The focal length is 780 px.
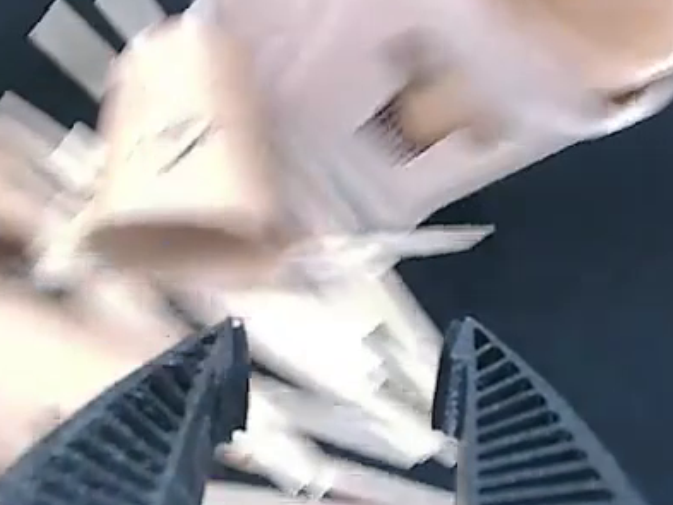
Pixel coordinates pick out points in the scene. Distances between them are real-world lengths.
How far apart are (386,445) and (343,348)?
0.044m

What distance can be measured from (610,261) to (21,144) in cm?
26.8

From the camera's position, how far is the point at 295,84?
0.308 m

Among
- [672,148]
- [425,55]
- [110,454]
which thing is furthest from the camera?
[672,148]

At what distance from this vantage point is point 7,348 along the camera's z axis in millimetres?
239

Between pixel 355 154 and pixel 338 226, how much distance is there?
38mm

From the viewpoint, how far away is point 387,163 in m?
0.306

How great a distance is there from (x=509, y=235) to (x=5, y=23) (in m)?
0.237

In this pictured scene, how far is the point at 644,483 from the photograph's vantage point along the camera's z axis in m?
0.363

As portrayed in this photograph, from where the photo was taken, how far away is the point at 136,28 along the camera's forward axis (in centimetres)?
32.6

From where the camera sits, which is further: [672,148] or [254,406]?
[672,148]

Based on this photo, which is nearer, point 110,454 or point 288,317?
point 110,454

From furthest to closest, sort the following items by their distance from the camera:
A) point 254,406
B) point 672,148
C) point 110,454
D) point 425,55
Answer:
1. point 672,148
2. point 254,406
3. point 425,55
4. point 110,454

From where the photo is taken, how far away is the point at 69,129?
313 millimetres

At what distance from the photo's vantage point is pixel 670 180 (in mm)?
390

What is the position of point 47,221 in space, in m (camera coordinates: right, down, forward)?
(-0.112, -0.012, 0.296)

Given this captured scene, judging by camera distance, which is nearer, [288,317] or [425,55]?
[425,55]

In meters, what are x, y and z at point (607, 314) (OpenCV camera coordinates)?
(0.125, 0.028, 0.369)

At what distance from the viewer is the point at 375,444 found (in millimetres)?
332

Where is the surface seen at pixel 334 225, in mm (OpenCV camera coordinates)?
(-1, -12, 339)

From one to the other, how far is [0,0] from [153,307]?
0.142 meters

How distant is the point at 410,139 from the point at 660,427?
0.631ft

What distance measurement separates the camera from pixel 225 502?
1.022ft
